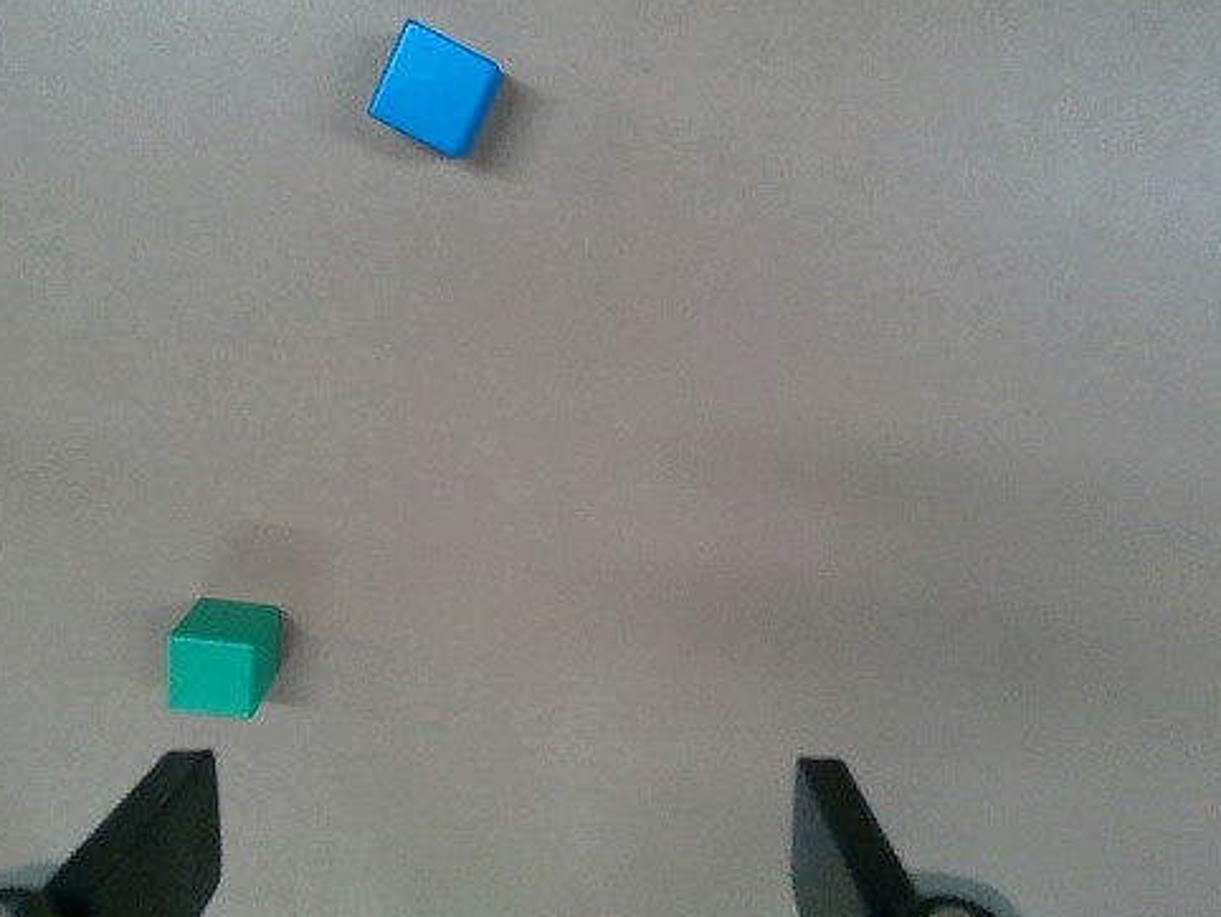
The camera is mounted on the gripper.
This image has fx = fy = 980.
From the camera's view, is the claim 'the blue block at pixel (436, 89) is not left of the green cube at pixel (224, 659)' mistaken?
No.
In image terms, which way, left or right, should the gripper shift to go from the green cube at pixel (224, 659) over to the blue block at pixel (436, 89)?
Right.
